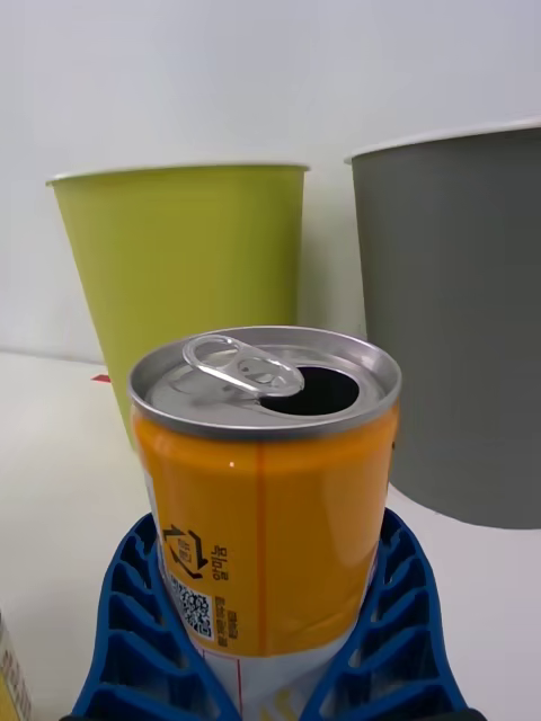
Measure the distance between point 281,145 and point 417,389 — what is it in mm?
280

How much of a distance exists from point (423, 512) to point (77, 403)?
38.7 centimetres

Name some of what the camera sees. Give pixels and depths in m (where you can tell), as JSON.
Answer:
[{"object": "gray bin", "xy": [451, 316], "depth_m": 0.244}, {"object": "light green bin", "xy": [180, 260], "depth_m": 0.294}, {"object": "can", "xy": [265, 506]}]

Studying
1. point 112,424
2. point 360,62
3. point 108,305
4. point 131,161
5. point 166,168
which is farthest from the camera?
point 131,161

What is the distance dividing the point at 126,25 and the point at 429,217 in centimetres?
40.4

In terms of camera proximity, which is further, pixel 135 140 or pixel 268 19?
pixel 135 140

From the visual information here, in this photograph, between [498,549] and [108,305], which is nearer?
[498,549]

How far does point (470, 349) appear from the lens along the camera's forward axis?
246 millimetres

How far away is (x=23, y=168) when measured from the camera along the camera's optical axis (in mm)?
554

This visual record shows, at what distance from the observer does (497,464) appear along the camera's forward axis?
0.871ft

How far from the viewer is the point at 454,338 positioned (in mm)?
249

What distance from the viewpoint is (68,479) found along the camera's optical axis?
361 millimetres

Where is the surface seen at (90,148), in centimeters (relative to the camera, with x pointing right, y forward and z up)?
(-20.5, 50.5, 24.6)

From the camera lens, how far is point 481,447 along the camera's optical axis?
26.5 centimetres

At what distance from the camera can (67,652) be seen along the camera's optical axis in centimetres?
21.7

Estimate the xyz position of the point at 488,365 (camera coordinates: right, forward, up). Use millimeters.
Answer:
(122, 245, -2)

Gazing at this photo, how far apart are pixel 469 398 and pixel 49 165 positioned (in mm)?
544

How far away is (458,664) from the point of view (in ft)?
0.661
